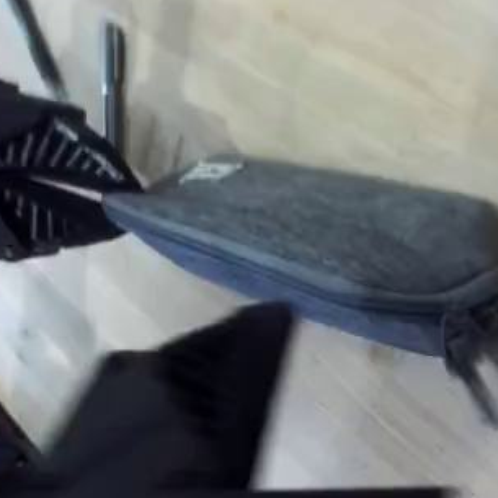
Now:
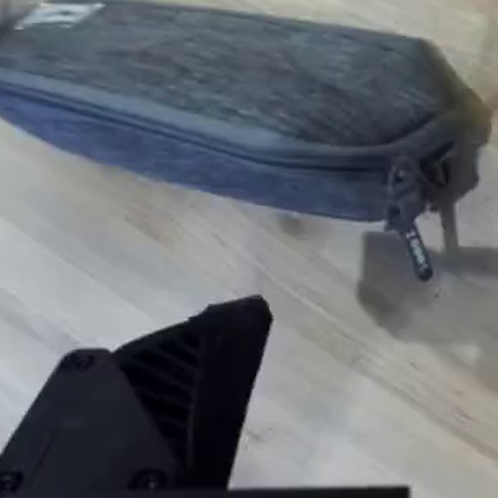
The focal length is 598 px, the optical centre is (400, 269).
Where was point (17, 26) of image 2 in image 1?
[180, 180]
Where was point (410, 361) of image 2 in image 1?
[468, 489]
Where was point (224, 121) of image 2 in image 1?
[310, 269]
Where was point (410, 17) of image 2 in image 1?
[481, 184]
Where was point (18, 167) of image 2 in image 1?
[171, 284]
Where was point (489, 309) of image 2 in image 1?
out of view
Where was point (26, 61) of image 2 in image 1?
[181, 215]
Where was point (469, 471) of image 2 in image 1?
out of view
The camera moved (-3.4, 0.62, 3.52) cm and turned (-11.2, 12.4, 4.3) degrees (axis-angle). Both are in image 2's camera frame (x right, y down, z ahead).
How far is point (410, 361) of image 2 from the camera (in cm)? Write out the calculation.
In image 1: (468, 489)
Lens distortion: small
Corrected for the turn = (468, 489) rotated by (11.2, -12.4, -4.3) degrees = (349, 362)
Shift in x = 349 - 410 = -61 px
Pixels from centre = 349 - 400 = -51 px
Depth = (focal length * move right - pixels from centre * move ahead) / shift = (598 * (-3.4) - (-51) * 3.52) / (-61) = (-2033.2 - (-179.52)) / (-61) = -1853.68 / (-61) = 30.4 cm
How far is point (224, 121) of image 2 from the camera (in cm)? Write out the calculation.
In image 1: (310, 269)
Lens distortion: small
Corrected for the turn = (310, 269) rotated by (11.2, -12.4, -4.3) degrees = (163, 159)
Shift in x = 163 - 224 = -61 px
Pixels from centre = 163 - 400 = -237 px
Depth = (focal length * move right - pixels from centre * move ahead) / shift = (598 * (-3.4) - (-237) * 3.52) / (-61) = (-2033.2 - (-834.24)) / (-61) = -1198.96 / (-61) = 19.7 cm
